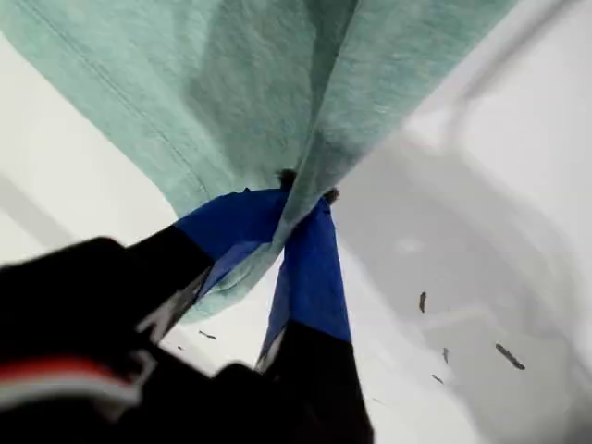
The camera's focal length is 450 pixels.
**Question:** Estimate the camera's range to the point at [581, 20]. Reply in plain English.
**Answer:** The z-distance from the camera to the point at [581, 20] is 0.106m.

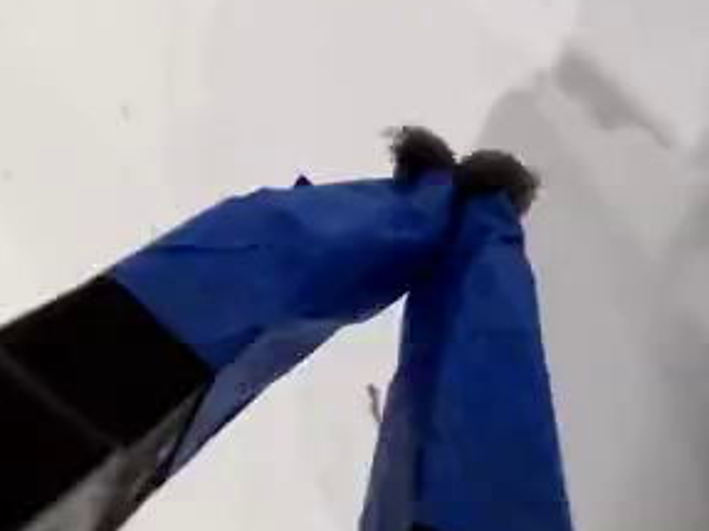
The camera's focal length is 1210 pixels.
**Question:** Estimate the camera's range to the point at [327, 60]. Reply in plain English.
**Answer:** The z-distance from the camera to the point at [327, 60] is 0.209m.

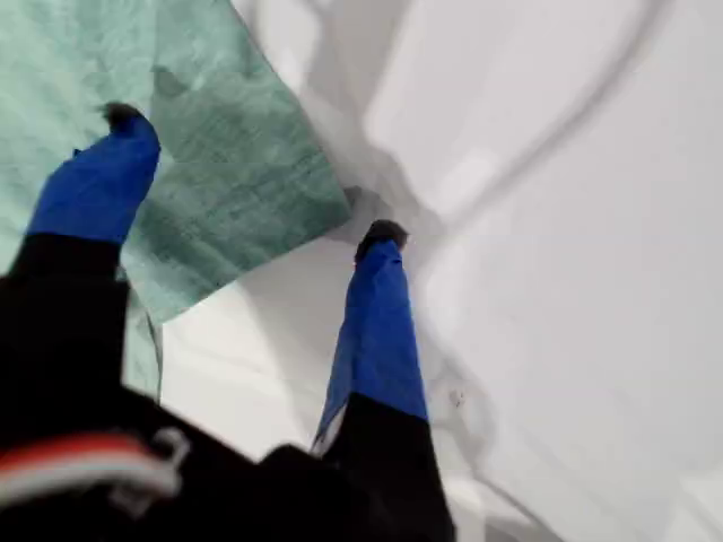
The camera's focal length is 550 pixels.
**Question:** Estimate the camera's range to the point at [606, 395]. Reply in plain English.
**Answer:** The z-distance from the camera to the point at [606, 395] is 0.184m.

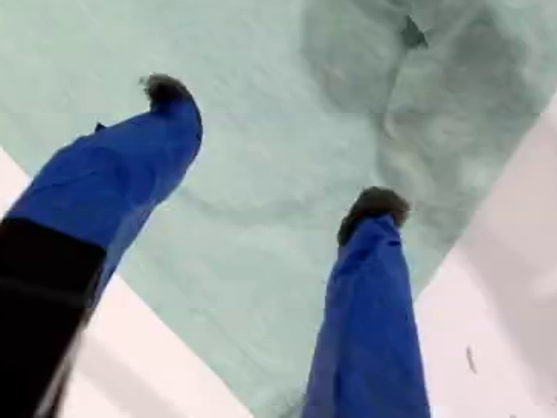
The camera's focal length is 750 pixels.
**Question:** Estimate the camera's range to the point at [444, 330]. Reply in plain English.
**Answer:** The z-distance from the camera to the point at [444, 330] is 0.269m.

